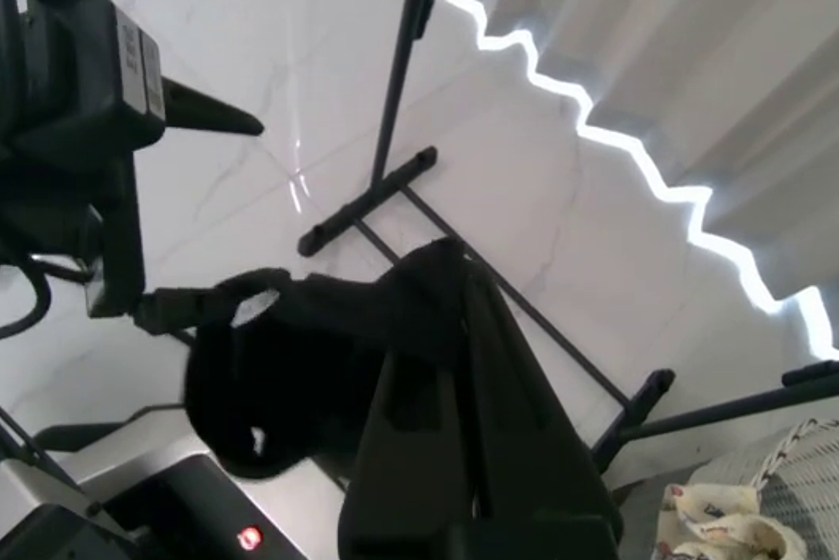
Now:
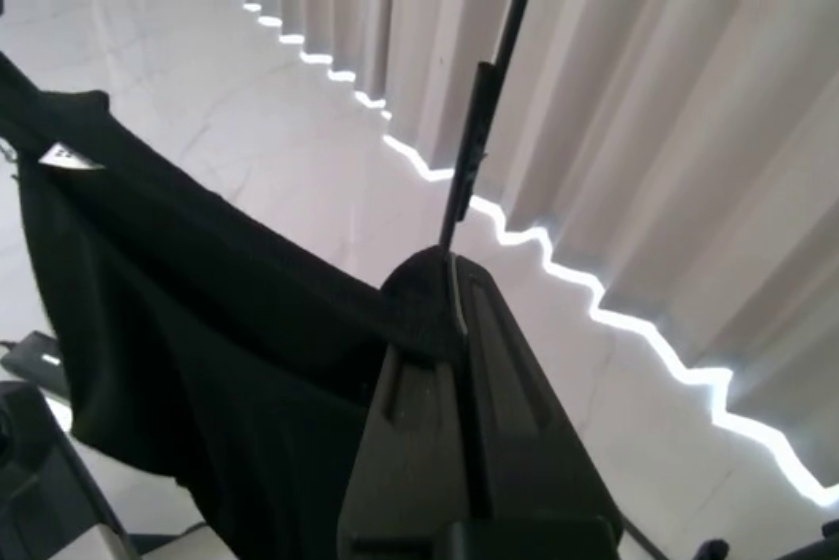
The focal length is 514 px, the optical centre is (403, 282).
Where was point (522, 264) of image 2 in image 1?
[504, 72]
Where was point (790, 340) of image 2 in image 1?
[785, 159]
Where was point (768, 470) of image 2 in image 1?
[731, 288]
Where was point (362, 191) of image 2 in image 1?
out of view
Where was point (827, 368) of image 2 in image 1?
[816, 190]
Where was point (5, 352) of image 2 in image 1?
out of view
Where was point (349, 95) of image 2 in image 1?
out of view
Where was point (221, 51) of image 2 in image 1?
out of view
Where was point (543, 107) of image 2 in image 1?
out of view
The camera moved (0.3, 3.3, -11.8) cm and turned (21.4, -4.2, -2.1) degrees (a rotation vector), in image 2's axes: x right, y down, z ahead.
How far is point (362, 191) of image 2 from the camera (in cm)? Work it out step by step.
In image 1: out of view, so can't triangulate
Depth ≈ 165.9 cm
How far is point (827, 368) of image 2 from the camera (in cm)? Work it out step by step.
In image 1: (816, 190)
Lens distortion: too large to triangulate
Depth ≈ 102.0 cm
